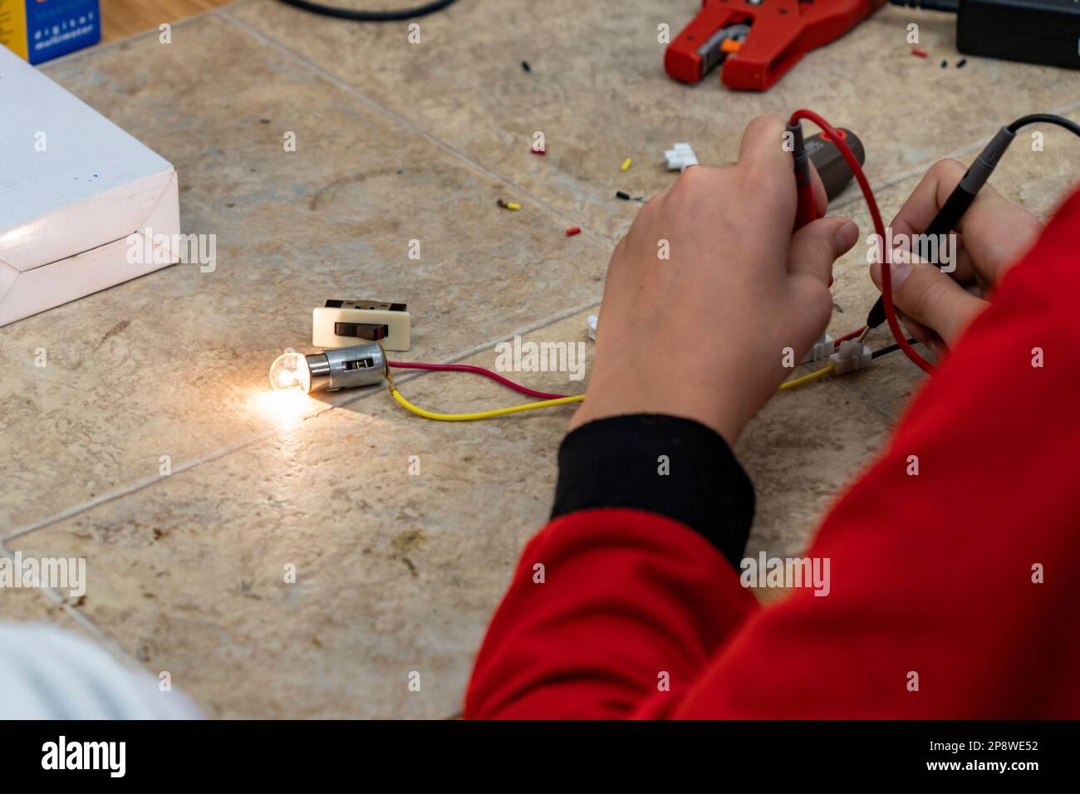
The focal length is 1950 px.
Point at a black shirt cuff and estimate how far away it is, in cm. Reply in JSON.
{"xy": [659, 477], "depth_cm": 57.2}
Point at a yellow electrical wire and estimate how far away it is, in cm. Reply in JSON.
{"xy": [546, 403], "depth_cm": 77.0}
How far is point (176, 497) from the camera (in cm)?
72.7
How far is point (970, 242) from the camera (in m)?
0.717
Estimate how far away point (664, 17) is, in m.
1.100
